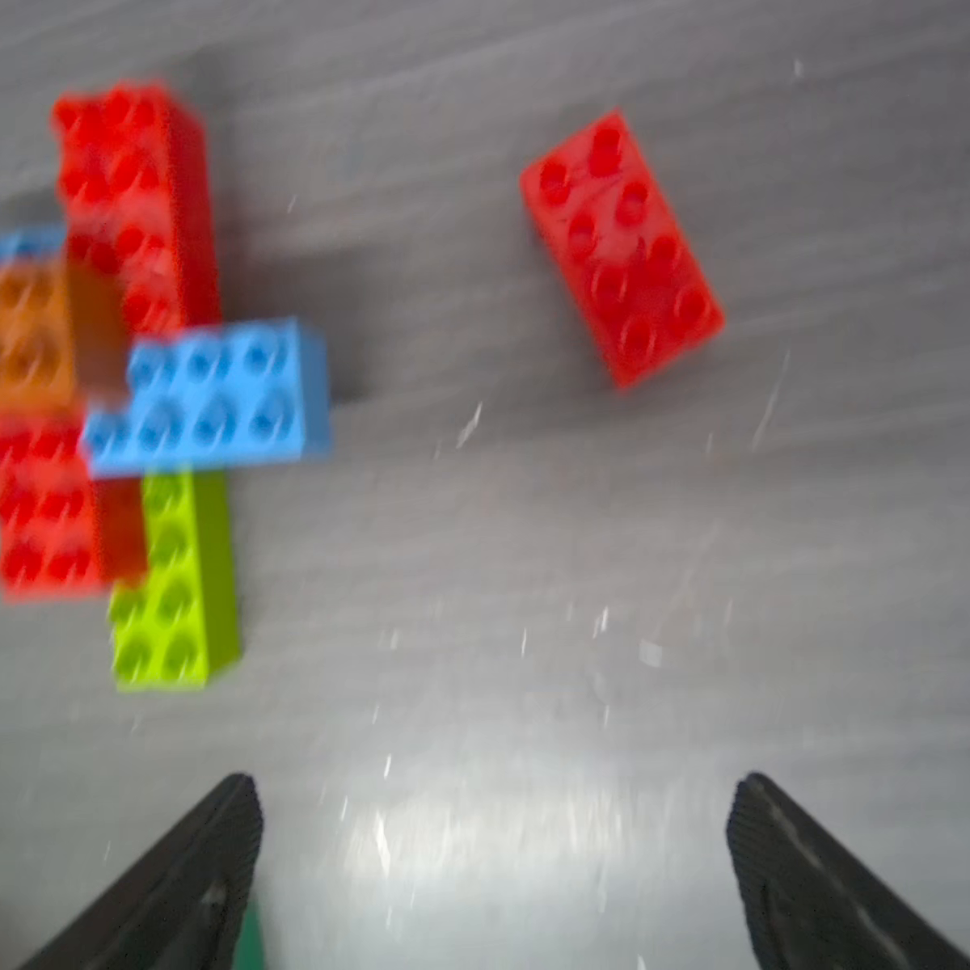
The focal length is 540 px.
Q1. How far away from the fingertips is the red lego brick located at (594,200), in millimetres? Tell me briefly.
A1. Approximately 136 mm.

Q2. In a straight line, how far is the green brick located at (174,614) from the fingertips, in millimetres? Answer in a sentence.
A2. I'd put it at 127 mm.

